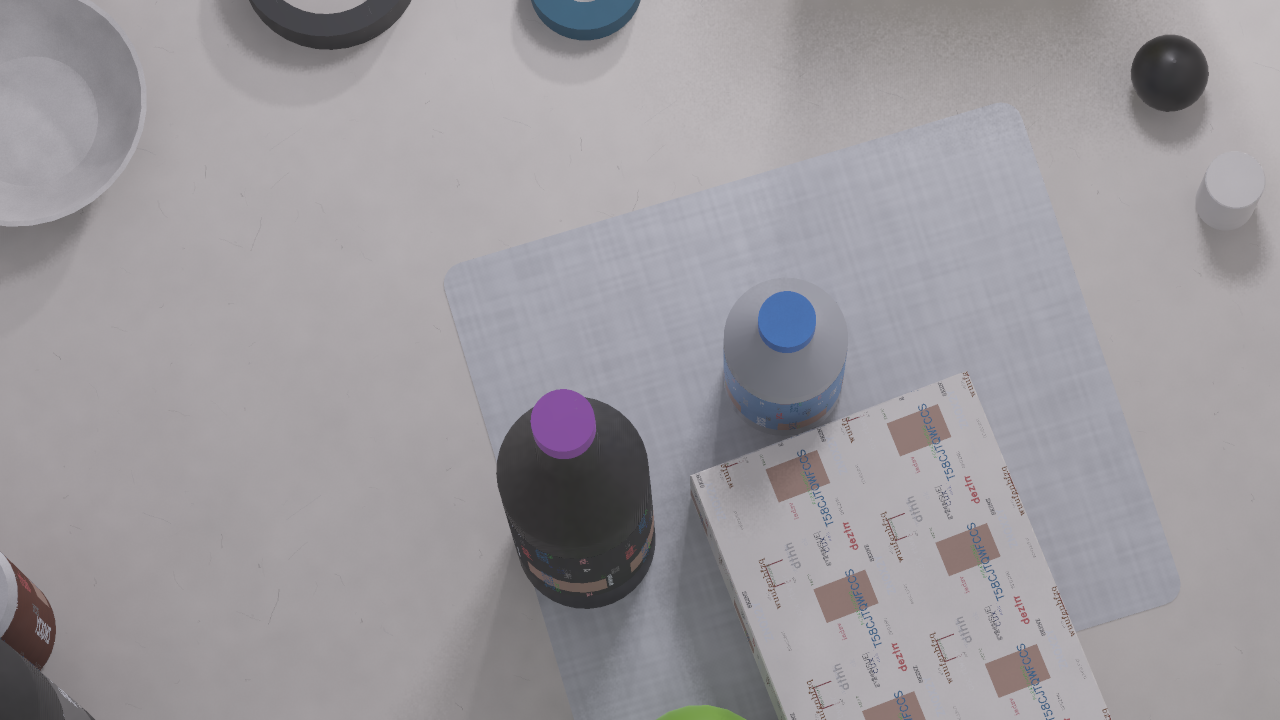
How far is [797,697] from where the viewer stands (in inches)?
76.86

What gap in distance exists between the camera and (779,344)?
1.92 m

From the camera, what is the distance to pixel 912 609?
196.2 cm

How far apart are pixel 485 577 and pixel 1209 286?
0.43 metres

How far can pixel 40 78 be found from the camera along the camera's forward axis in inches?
82.57

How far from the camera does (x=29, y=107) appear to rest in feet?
6.87

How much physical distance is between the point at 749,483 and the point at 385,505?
20.7cm

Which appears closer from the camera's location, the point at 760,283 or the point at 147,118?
the point at 760,283

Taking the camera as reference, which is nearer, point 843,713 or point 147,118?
point 843,713

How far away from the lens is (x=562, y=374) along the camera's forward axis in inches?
80.87

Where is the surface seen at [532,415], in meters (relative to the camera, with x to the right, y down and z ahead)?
(-0.050, 0.026, 1.740)

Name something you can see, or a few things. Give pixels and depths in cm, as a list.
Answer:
- ball (1169, 73): 204.4 cm

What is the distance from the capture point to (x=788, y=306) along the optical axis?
1.92 m

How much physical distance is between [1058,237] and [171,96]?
503mm

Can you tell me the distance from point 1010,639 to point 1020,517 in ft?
0.21

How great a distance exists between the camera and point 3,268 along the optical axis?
6.811 feet

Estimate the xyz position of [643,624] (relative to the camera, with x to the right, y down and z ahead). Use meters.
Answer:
(0.002, 0.143, 2.021)
